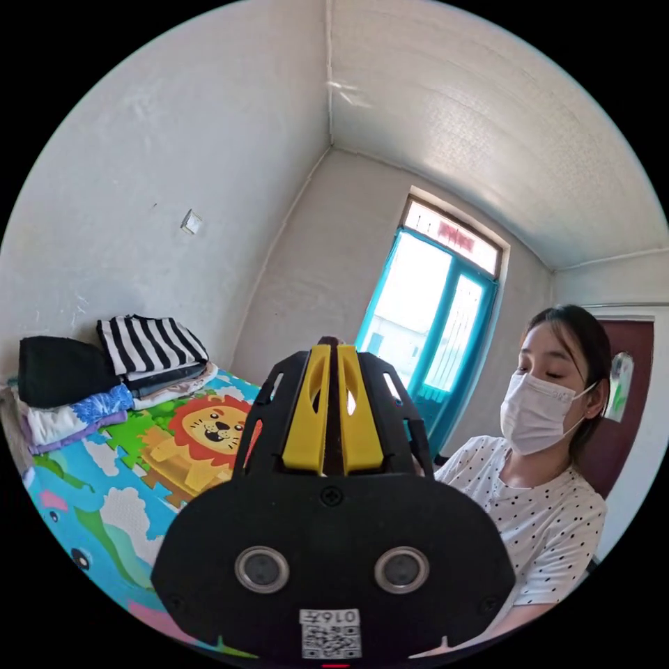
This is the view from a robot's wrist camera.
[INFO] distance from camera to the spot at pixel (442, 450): 2.0m
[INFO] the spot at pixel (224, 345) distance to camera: 1.6m
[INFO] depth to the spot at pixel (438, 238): 2.0m
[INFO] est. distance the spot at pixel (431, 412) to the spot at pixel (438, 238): 2.1m
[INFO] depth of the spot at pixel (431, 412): 2.1m
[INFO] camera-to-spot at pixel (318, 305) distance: 1.9m
